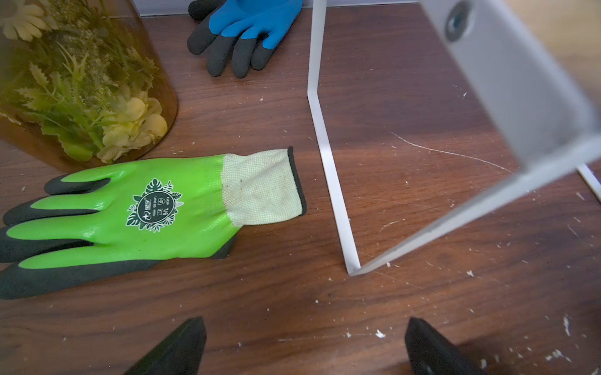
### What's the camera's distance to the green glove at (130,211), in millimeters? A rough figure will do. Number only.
173

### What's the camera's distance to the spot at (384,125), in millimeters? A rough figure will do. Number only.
244

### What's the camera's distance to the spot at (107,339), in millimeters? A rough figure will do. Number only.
152

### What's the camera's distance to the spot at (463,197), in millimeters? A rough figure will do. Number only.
214

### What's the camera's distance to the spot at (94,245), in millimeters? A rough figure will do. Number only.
164

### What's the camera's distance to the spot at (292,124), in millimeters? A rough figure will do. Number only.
239

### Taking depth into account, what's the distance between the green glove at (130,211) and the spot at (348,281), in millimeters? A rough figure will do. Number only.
188

